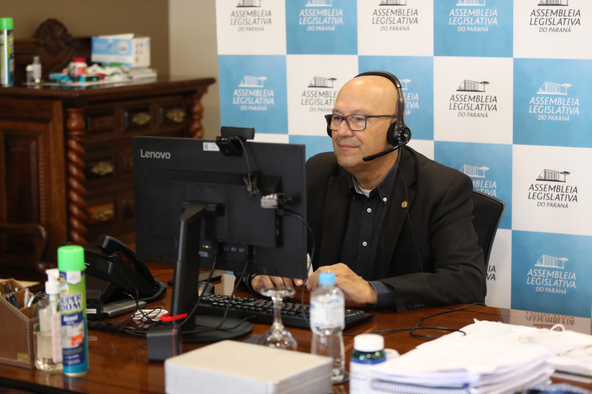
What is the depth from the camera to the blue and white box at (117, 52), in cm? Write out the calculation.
Edge pixels: (91, 50), (150, 50)
Actual size across the view ≈ 24.8 cm
Size in pixels = 150 - 91 = 59 px
Focal length ≈ 1670 px
Depth = focal length · actual size / size in pixels = 1670 · 24.8 / 59 = 702.0 cm
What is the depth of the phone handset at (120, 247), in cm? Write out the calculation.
Edge pixels: (97, 238), (155, 279)
Actual size across the view ≈ 16.0 cm
Size in pixels = √((155 - 97)² + (279 - 238)²) = 71 px
Depth = focal length · actual size / size in pixels = 1670 · 16.0 / 71 = 376.3 cm
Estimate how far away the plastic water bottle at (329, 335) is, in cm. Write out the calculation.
Edge pixels: (329, 272), (333, 384)
Actual size across the view ≈ 21.7 cm
Size in pixels = √((333 - 329)² + (384 - 272)²) = 112 px
Depth = focal length · actual size / size in pixels = 1670 · 21.7 / 112 = 323.6 cm
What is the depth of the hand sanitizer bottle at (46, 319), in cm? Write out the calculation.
Edge pixels: (48, 269), (48, 371)
Actual size across the view ≈ 20.4 cm
Size in pixels = 371 - 269 = 102 px
Depth = focal length · actual size / size in pixels = 1670 · 20.4 / 102 = 334.0 cm
